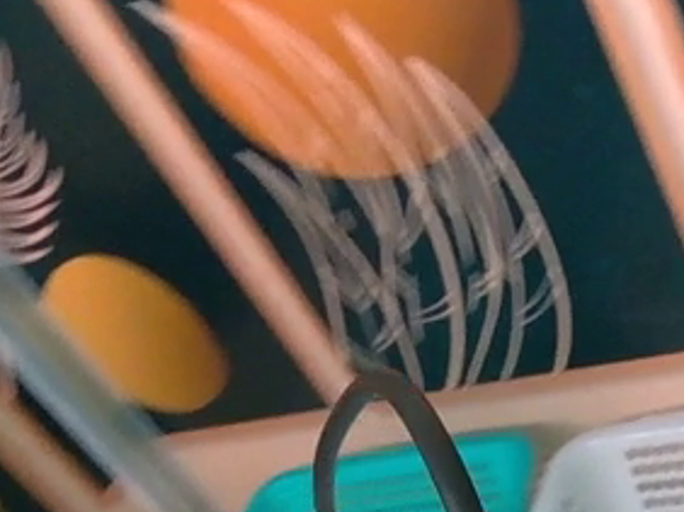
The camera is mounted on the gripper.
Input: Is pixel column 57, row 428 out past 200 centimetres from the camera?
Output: No.
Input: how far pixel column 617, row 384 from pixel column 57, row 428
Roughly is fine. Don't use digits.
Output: Fifty-two centimetres.
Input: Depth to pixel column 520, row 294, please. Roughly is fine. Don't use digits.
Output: Sixty-eight centimetres.
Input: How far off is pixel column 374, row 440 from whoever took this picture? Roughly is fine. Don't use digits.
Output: Eighty-three centimetres.
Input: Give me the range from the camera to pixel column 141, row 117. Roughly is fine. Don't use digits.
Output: Seventy-two centimetres.
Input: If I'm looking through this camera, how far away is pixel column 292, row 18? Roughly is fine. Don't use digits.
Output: Sixty-two centimetres.
